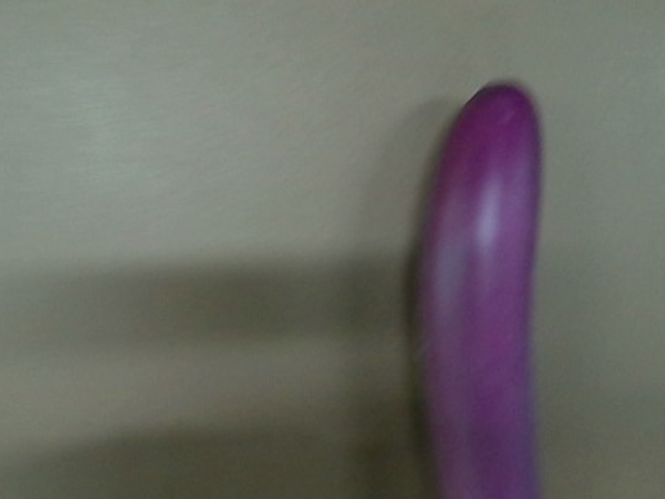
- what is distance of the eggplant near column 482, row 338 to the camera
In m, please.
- I'd say 0.228 m.
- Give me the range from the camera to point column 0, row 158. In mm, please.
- Its depth is about 218 mm.
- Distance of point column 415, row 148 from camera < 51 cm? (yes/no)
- Yes.
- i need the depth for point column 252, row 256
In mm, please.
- Around 239 mm.
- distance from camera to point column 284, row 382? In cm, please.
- That's 24.5 cm.
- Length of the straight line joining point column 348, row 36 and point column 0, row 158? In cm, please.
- I get 13.2 cm.
